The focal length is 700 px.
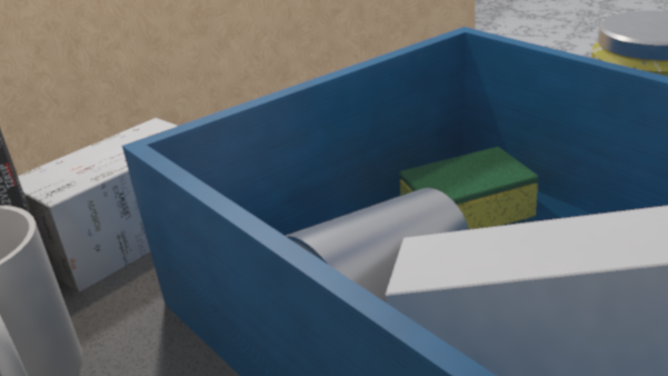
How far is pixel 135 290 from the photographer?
1.643 ft

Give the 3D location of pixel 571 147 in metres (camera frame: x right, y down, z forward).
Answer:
(0.180, -0.031, 0.521)

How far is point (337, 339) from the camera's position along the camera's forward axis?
29.5 centimetres

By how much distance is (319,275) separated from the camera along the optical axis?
0.963 feet

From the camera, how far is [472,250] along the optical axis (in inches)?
14.06

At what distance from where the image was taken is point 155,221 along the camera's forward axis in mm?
431

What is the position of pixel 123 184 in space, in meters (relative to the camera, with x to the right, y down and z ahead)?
(-0.148, -0.003, 0.508)

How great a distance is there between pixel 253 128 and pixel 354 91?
8.6 cm

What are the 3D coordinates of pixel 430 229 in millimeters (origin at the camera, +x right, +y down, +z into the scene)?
(58, 25, 417)

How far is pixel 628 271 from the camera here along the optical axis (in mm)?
296

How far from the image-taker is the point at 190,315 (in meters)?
0.45

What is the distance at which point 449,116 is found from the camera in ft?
1.93

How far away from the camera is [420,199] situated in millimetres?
434
